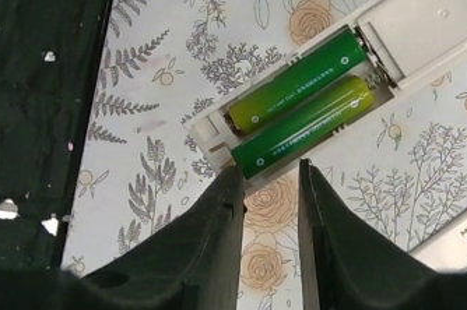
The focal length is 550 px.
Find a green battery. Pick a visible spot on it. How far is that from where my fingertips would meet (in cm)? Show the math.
Where the fingertips would meet: pixel (270, 177), depth: about 14.9 cm
Green battery: pixel (348, 99), depth: about 15.5 cm
Ahead = object depth - fingertip depth = 15.5 - 14.9 = 0.6 cm
Right of the fingertips: about 2.2 cm
Down from the fingertips: about -2.1 cm
Distance = sqrt(ahead^2 + right^2 + down^2) = sqrt(0.6^2 + 2.2^2 + (-2.1)^2) = 3.1 cm
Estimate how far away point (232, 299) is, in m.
0.13
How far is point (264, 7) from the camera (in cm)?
32.2
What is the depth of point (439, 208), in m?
0.34
